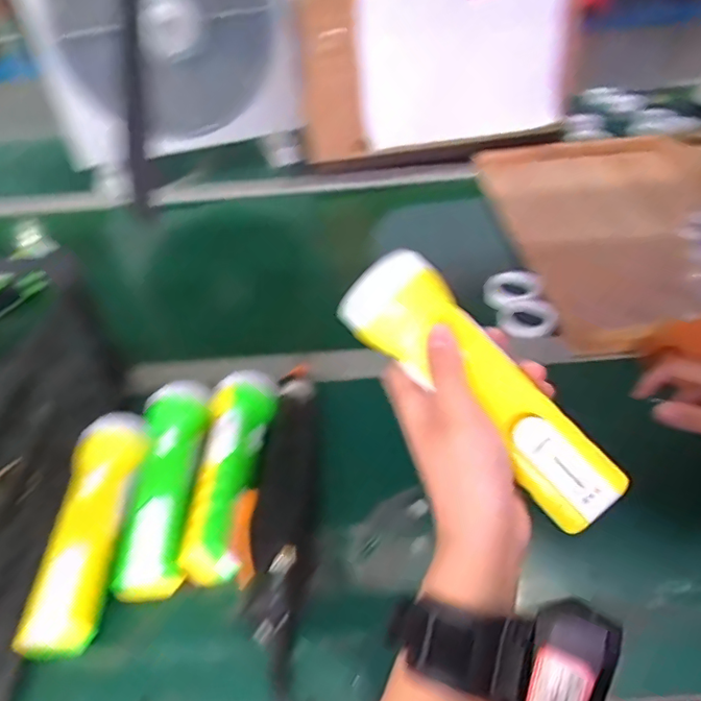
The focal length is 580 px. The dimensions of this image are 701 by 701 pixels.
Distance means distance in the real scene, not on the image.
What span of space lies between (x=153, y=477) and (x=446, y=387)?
268 mm

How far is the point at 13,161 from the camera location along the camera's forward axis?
4.458 feet

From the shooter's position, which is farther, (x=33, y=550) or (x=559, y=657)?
(x=33, y=550)

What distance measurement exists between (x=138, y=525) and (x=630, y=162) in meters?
0.932

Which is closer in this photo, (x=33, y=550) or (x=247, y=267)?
(x=33, y=550)

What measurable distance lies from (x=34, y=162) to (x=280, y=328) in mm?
747

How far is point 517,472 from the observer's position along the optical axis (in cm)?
29.5

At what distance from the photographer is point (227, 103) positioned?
99.9 cm

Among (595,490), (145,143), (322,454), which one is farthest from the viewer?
(145,143)

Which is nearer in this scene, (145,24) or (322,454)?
(322,454)

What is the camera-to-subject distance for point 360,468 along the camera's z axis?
0.515 meters

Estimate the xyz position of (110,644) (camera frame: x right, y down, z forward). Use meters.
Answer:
(-0.164, 0.200, 0.397)

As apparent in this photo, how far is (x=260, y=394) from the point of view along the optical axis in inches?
20.15

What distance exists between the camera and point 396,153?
0.979 meters

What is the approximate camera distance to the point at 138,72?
99.2 centimetres

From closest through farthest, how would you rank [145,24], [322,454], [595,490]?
1. [595,490]
2. [322,454]
3. [145,24]

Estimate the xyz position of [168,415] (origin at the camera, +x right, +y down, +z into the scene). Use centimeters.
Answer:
(-15.4, 5.5, 49.3)

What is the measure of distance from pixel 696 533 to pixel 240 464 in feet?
1.138

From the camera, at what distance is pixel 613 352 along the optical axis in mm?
583

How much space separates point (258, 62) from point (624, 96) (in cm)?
83.4

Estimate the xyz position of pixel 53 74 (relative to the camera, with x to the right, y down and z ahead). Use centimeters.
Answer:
(-51.5, -47.9, 101.3)

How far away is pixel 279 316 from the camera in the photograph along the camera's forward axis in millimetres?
1130

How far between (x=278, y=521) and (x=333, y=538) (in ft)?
0.149
